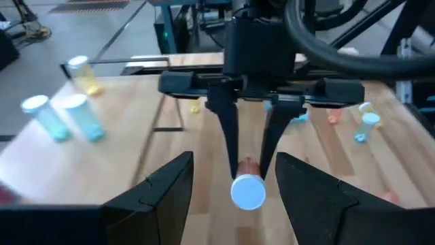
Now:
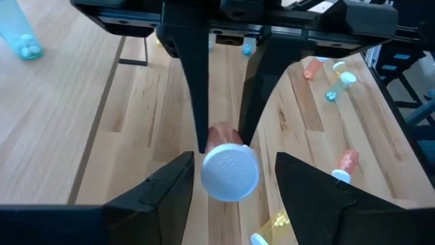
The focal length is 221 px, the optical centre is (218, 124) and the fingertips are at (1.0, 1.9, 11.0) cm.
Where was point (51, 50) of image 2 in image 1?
[109, 132]
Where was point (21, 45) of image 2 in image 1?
[91, 132]
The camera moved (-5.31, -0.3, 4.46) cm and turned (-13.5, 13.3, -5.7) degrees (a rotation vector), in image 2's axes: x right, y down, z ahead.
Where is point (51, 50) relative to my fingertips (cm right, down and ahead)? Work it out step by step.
Same point in image 1: (109, 132)
Lens distortion: small, but there's too little parallax to triangulate reliably
Depth ≈ 20.9 cm
Right of the camera ≈ -16.1 cm
Down from the camera ≈ -7.1 cm
From the fingertips = (right, down, depth) - fingertips = (-16.1, -7.1, 20.9) - (1.0, 1.9, 11.0) = (-17.1, -9.0, 9.9) cm
Is that point where the fingertips would close? no
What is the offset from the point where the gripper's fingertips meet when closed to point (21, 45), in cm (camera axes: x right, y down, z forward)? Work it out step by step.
Same point in image 1: (91, 132)
Lens distortion: small
Without the rotation = (91, 132) rotated by (13.5, -13.3, 5.7) degrees = (8, 57)
Shift in x = 8 - 21 = -13 px
Pixels from centre = 8 - 218 = -210 px
Depth = (focal length · move right - pixels from centre · move ahead) / shift = (221 · (-5.31) - (-210) · 4.46) / (-13) = (-1173.51 - (-936.6)) / (-13) = -236.91 / (-13) = 18.2 cm
Right of the camera ≈ -16.5 cm
Down from the camera ≈ -6.5 cm
From the fingertips = (right, down, depth) - fingertips = (-16.5, -6.5, 18.2) - (1.0, 1.9, 11.0) = (-17.5, -8.4, 7.2) cm
Is that point where the fingertips would close? no
